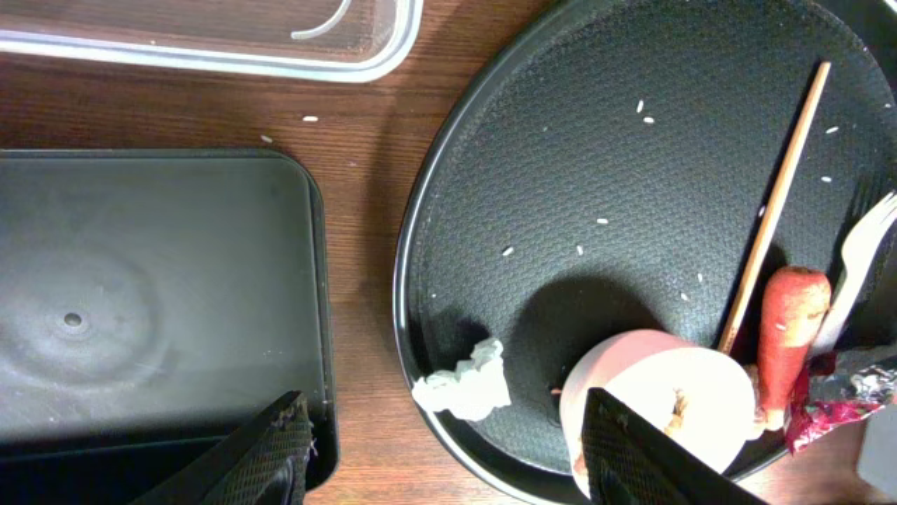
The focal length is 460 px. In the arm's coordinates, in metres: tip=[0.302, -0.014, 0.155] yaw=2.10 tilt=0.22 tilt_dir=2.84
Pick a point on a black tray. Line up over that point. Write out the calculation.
Black tray: pixel (550, 162)
Going straight down, the gripper lands at: (400, 234)
Gap right in the picture ~ 0.084 m
Gap up in the picture ~ 0.034 m
Picture right, in the arm's axes = (cos(yaw), sin(yaw)) = (cos(2.10), sin(2.10)) = (-0.505, 0.863)
Picture up, in the arm's axes = (-sin(yaw), cos(yaw)) = (-0.863, -0.505)
Move = gap right * picture right + gap up * picture up = 0.084 * (-0.505, 0.863) + 0.034 * (-0.863, -0.505) = (-0.072, 0.055) m
New position = tip + move = (0.302, -0.014) + (-0.072, 0.055) = (0.230, 0.041) m
Length of the move = sqrt((-0.072)**2 + 0.055**2) = 0.091 m
Lined up to begin with (within 0.02 m)? 0.091 >= 0.02, so no
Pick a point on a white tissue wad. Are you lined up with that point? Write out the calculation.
White tissue wad: pixel (468, 390)
Going straight down, the gripper lands at: (400, 234)
Gap right in the picture ~ 0.036 m
Gap up in the picture ~ -0.091 m
Picture right, in the arm's axes = (cos(yaw), sin(yaw)) = (cos(2.10), sin(2.10)) = (-0.505, 0.863)
Picture up, in the arm's axes = (-sin(yaw), cos(yaw)) = (-0.863, -0.505)
Move = gap right * picture right + gap up * picture up = 0.036 * (-0.505, 0.863) + (-0.091) * (-0.863, -0.505) = (0.060, 0.077) m
New position = tip + move = (0.302, -0.014) + (0.060, 0.077) = (0.362, 0.063) m
Length of the move = sqrt(0.060**2 + 0.077**2) = 0.098 m
Lined up (within 0.02 m)? 0.098 >= 0.02, so no
